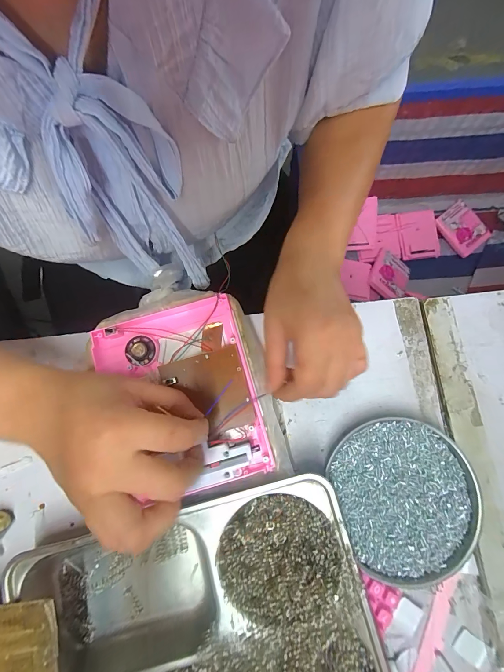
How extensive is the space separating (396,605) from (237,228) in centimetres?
41.5

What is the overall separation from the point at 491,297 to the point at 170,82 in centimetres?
35.4

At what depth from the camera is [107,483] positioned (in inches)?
6.94

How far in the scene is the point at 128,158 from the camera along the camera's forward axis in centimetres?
19.8

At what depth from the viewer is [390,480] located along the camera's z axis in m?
0.276

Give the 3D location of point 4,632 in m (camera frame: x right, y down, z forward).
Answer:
(-0.194, 0.233, 0.238)

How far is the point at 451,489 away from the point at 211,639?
23.3cm

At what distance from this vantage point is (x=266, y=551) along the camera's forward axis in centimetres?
24.5

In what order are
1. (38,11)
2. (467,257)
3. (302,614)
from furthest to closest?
1. (467,257)
2. (302,614)
3. (38,11)

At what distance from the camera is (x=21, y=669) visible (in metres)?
0.231

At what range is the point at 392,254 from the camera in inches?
39.29

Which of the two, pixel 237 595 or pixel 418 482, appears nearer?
pixel 237 595

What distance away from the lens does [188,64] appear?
0.175m

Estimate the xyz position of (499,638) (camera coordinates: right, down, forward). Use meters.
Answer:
(0.215, 0.263, 0.263)

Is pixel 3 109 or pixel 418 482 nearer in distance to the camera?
pixel 3 109

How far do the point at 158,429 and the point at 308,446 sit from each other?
0.563 ft

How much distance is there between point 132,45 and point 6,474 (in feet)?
1.225

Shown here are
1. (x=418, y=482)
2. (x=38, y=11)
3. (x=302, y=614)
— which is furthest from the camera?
(x=418, y=482)

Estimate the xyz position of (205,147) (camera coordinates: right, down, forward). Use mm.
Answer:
(-34, -136, 219)

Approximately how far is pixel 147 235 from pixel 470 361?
338 millimetres

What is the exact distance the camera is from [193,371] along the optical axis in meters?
0.279

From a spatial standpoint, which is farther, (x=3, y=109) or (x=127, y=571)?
(x=127, y=571)

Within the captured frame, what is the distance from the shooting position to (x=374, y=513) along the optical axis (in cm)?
26.9
